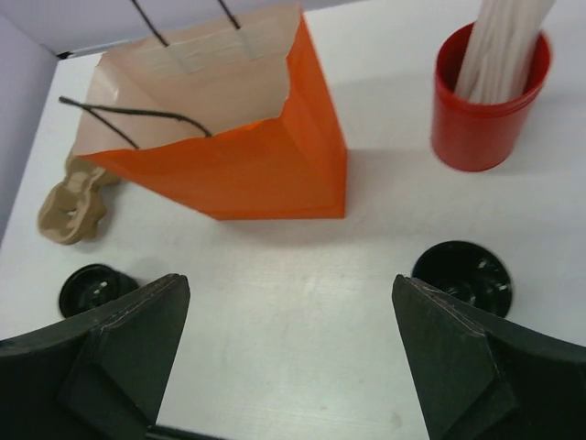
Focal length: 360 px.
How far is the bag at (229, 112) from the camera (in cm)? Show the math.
Physical size ~ 26.3 cm
Opposite edges: (82, 115), (334, 110)
Apparent size = sqrt((334 - 82)**2 + (115 - 110)**2) = 252 px
Depth = focal length * physical size / apparent size = 360 * 26.3 / 252 = 37.6 cm
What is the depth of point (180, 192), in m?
0.422
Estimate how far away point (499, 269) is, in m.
0.326
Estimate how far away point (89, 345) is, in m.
0.075
